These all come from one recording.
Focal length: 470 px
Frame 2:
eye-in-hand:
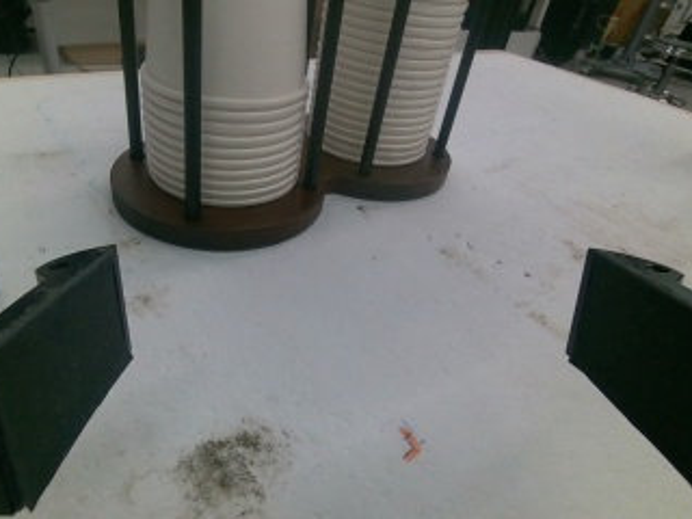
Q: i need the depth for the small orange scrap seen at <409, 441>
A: It's 14.4cm away.
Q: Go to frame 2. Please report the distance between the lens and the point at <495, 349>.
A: 18.5cm from the camera.
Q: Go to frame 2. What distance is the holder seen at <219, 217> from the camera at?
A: Looks like 20.2cm.
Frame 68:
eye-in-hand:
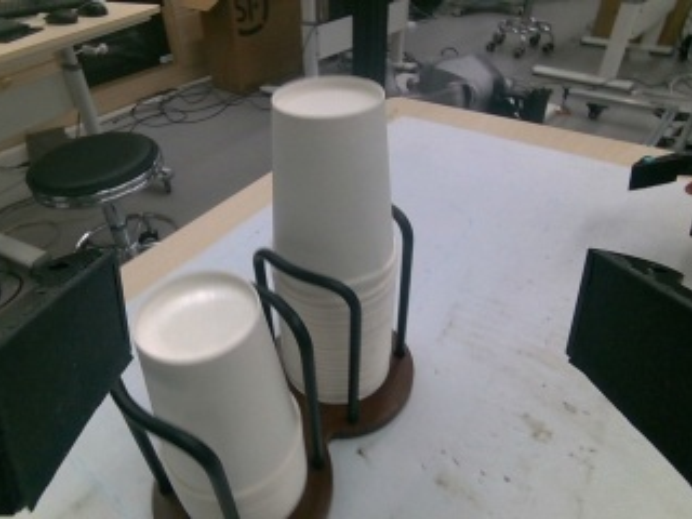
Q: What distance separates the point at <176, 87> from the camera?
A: It's about 260.7cm away.
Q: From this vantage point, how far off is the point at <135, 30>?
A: It's 233.3cm away.
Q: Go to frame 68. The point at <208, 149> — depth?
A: The point at <208, 149> sits about 203.1cm away.
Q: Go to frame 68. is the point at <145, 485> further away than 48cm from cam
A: nope
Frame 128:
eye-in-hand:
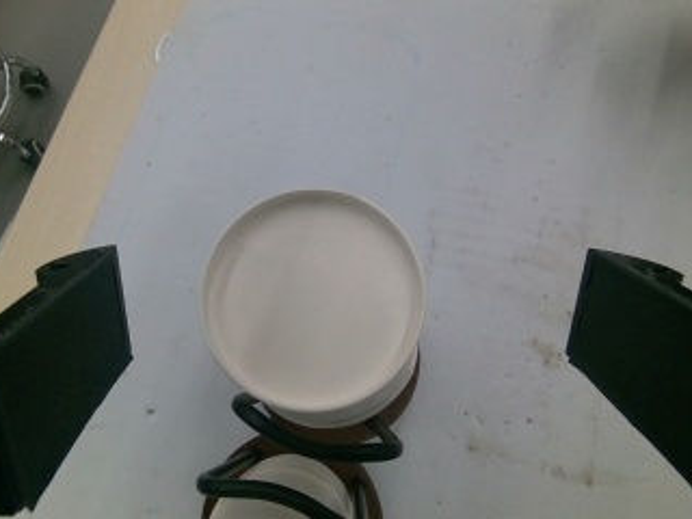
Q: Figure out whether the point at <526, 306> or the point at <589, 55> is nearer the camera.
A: The point at <526, 306> is closer.
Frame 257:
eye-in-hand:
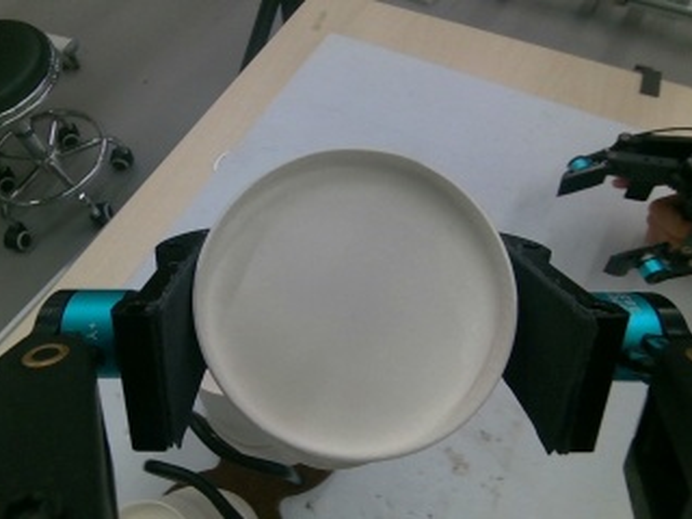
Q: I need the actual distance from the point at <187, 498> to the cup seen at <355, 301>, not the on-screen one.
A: It comes to 24.0cm.
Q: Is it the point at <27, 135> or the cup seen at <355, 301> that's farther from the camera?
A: Farther: the point at <27, 135>
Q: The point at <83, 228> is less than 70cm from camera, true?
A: nope
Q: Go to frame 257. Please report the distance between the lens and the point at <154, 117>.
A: It's roughly 138.8cm from the lens.
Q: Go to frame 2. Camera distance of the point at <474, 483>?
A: 13.8cm, roughly.
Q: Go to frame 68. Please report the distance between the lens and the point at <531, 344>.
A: Somewhere near 37.1cm.
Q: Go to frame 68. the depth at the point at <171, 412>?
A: Roughly 19.0cm.
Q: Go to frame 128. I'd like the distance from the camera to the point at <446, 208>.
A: 33.6cm, roughly.
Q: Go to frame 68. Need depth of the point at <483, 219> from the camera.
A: Around 50.3cm.
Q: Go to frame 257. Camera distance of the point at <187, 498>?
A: 26.4cm from the camera.
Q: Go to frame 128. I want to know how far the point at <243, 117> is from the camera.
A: The depth is 35.3cm.
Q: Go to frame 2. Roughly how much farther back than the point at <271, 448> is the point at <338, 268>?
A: About 7.4cm further away.
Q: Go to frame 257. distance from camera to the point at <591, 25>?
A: Around 143.7cm.
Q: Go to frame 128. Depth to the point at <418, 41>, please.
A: 37.1cm or so.
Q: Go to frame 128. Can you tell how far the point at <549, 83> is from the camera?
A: 36.3cm, roughly.
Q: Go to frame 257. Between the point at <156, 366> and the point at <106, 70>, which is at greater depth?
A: The point at <106, 70> is farther.
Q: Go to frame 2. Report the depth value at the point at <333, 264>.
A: Estimated at 20.9cm.
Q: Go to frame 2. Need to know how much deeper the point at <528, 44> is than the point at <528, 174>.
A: It's 215.4cm farther away.
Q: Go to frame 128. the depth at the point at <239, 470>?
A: About 25.7cm from the camera.
